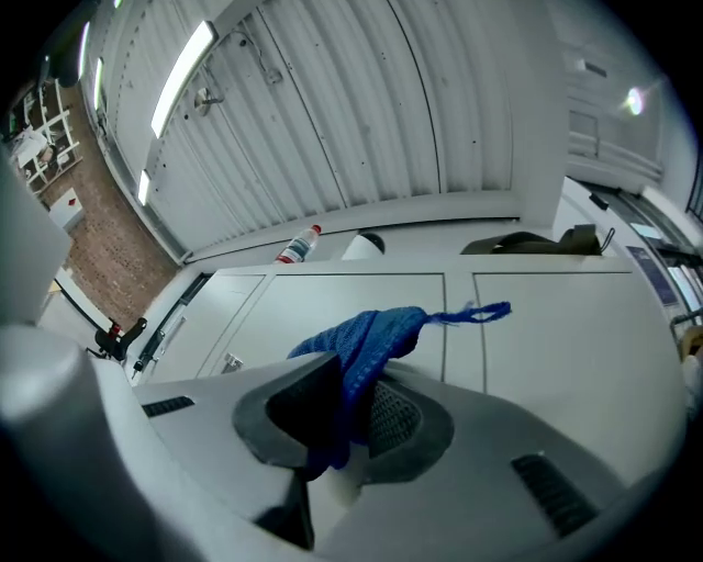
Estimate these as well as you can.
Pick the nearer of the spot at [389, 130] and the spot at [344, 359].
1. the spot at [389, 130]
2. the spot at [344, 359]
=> 2
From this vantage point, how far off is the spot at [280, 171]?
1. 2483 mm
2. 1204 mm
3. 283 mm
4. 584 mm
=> 2
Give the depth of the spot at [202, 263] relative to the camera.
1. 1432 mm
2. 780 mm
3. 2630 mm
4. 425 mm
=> 3
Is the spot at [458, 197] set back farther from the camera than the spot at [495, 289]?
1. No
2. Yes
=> 2
